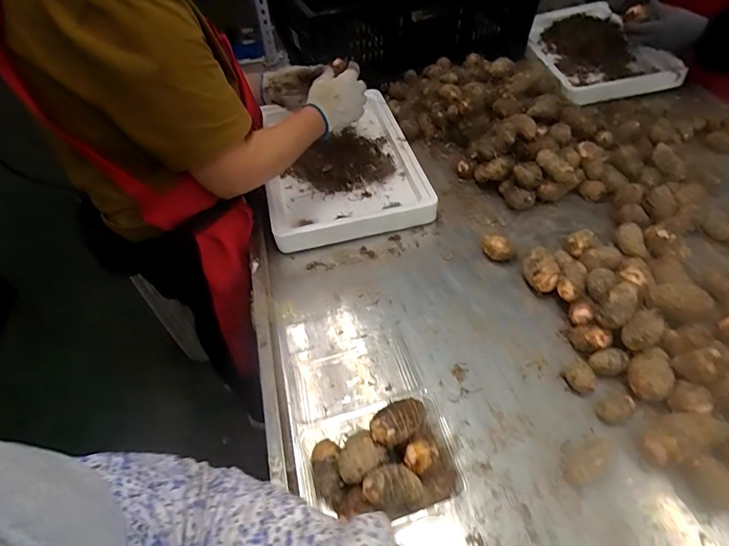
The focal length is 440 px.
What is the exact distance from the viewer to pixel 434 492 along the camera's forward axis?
47.4cm

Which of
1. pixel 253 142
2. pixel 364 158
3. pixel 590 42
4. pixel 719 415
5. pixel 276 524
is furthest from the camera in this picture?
pixel 590 42

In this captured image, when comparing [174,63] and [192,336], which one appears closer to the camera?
[174,63]

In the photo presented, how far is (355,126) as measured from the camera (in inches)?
39.80

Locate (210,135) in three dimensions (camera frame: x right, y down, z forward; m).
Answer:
(-0.210, -0.190, 0.616)

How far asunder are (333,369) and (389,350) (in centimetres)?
8.6

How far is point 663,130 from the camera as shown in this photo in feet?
2.945

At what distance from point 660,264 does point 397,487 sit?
55.9cm

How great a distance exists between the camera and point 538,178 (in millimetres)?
802

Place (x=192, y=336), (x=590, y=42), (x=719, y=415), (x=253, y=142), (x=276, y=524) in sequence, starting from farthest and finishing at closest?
1. (x=192, y=336)
2. (x=590, y=42)
3. (x=253, y=142)
4. (x=719, y=415)
5. (x=276, y=524)

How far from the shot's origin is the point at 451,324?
2.204 feet

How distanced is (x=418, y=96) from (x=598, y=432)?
2.795 feet

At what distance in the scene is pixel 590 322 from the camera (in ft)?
1.981

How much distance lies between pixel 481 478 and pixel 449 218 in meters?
0.476

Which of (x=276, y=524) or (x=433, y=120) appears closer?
(x=276, y=524)

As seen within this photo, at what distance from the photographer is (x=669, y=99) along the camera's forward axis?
108.5 cm

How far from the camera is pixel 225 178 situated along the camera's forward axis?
2.200 feet

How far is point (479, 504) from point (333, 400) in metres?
0.225

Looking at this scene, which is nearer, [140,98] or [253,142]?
[140,98]

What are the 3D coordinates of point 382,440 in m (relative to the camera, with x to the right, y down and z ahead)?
(0.021, 0.185, 0.482)

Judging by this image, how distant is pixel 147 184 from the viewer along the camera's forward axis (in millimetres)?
688

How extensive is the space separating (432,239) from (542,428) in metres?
0.377

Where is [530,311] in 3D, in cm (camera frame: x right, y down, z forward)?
(26.3, 6.1, 67.3)
